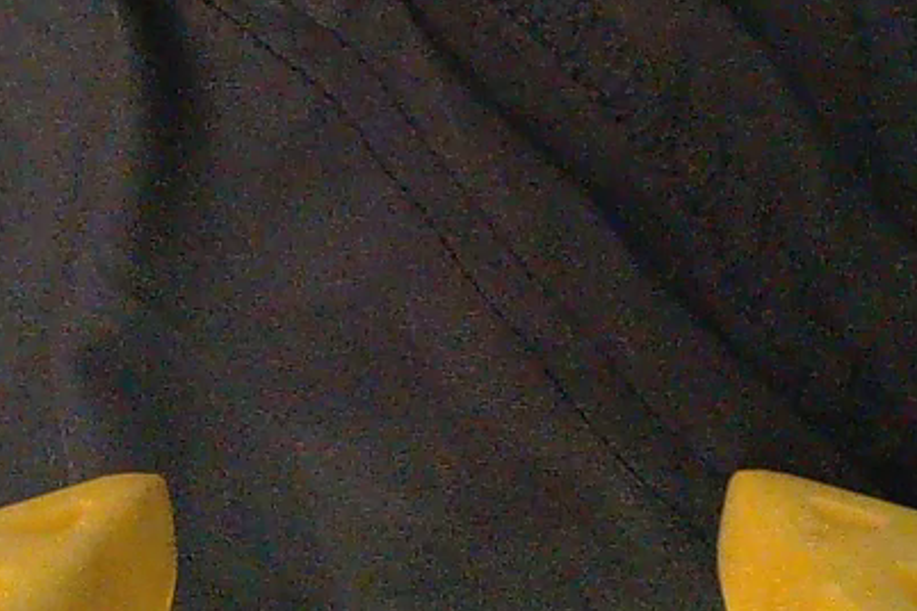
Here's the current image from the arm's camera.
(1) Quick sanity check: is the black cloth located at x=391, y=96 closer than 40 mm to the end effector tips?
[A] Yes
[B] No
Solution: B
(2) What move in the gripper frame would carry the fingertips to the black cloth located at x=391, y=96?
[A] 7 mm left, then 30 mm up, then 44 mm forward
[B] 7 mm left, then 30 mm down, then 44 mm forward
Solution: A
